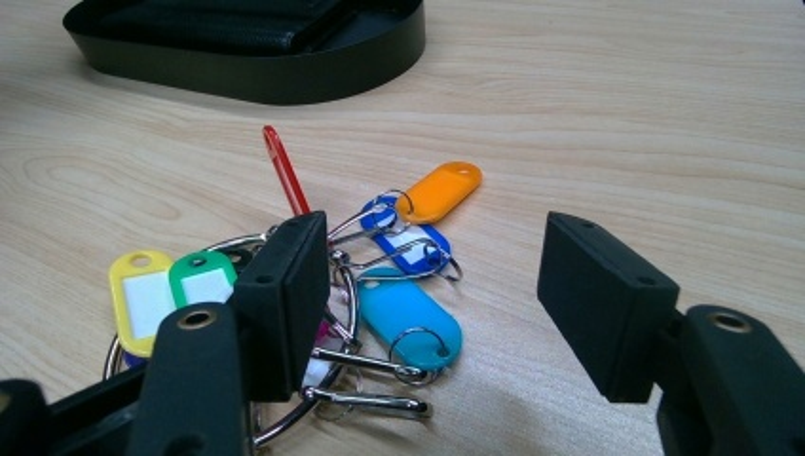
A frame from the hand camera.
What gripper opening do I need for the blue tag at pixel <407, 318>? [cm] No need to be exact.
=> I'd put it at 2 cm.
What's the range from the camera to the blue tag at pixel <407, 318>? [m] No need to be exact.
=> Roughly 0.13 m.
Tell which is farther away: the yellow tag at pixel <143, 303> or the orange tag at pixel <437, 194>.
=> The more distant is the orange tag.
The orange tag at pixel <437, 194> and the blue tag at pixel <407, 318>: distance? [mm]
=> I get 61 mm.
